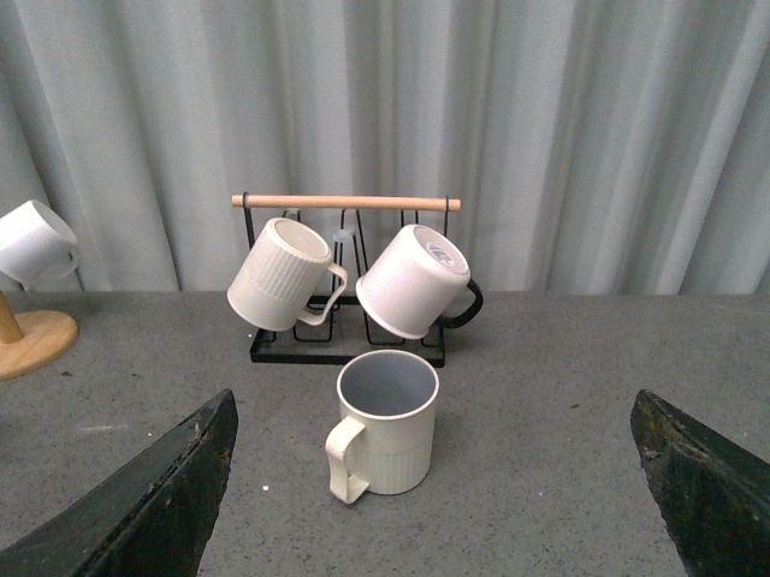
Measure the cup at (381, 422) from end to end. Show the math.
Actual size ≈ 12.0 cm
Opposite edges: (373, 491), (390, 349)
Apparent size = √((390 − 373)² + (491 − 349)²) = 143 px
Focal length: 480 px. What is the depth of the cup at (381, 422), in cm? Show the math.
Depth = focal length × actual size ÷ apparent size = 480 × 12.0 ÷ 143 = 40.3 cm
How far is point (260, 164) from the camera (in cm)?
61.3
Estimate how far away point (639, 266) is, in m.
0.716
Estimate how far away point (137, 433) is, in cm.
46.5
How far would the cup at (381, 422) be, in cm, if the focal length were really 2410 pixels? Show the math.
Depth = focal length × actual size ÷ apparent size = 2410 × 12.0 ÷ 143 = 202.2 cm
